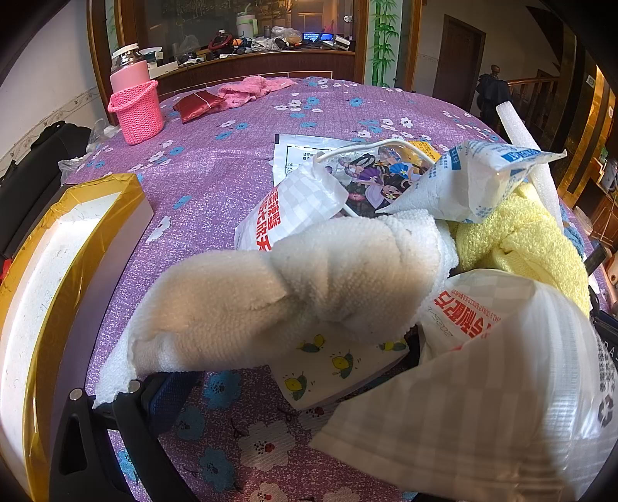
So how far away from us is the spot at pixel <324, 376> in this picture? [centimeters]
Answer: 8.2
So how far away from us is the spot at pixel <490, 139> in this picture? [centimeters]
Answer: 31.4
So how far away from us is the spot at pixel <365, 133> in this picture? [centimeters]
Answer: 25.9
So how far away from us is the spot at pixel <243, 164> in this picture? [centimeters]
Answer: 19.6
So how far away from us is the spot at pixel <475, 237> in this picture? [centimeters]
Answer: 7.8
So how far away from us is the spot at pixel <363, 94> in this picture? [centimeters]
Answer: 38.4
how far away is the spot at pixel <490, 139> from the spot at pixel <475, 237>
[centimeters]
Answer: 45.2
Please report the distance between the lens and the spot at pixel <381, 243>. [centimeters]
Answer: 5.4
